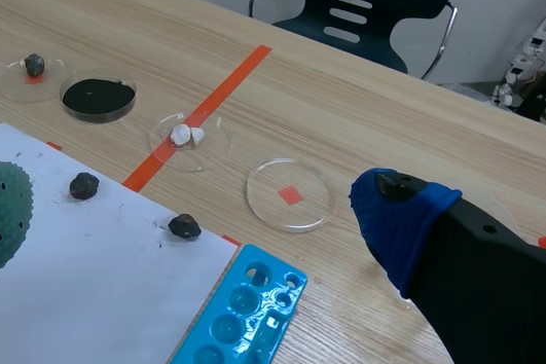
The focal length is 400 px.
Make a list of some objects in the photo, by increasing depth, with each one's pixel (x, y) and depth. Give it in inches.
black rock: [185, 226]; 14.3 in
black rock: [84, 185]; 15.0 in
clear petri dish: [288, 194]; 16.5 in
white stone: [180, 135]; 17.4 in
clear petri dish: [475, 194]; 17.5 in
white stone: [197, 135]; 17.6 in
clear petri dish: [213, 149]; 17.7 in
petri dish with black powder: [100, 96]; 19.2 in
black rock: [34, 64]; 19.4 in

